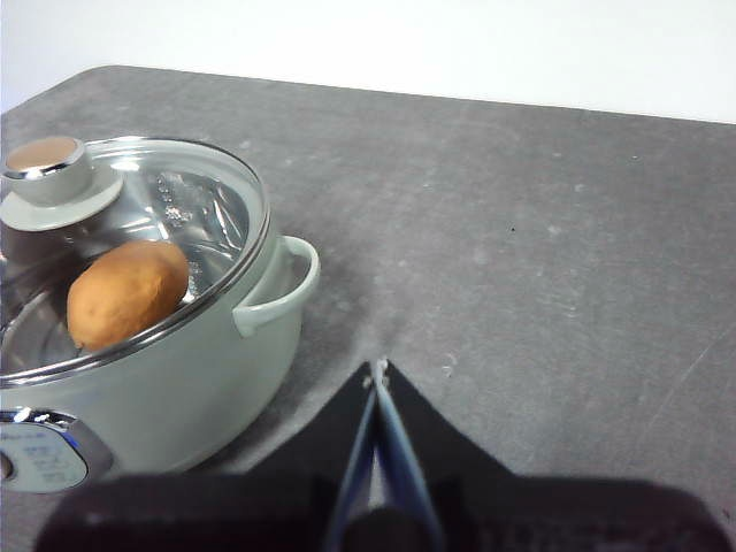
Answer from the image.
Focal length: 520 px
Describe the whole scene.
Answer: A pale electric cooking pot with a glass lid sits at the left on a dark grey surface, with a rounded orange-brown item that looks like a potato visible through the glass. The rest of the surface is mostly bare, with a white background behind it. Dark gripper fingers reach in from the bottom edge.
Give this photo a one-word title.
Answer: Cooker
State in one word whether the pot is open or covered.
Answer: Covered
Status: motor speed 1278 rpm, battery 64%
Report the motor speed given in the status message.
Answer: The motor speed is 1278 rpm.
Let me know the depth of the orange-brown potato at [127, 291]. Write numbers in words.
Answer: Fourteen inches
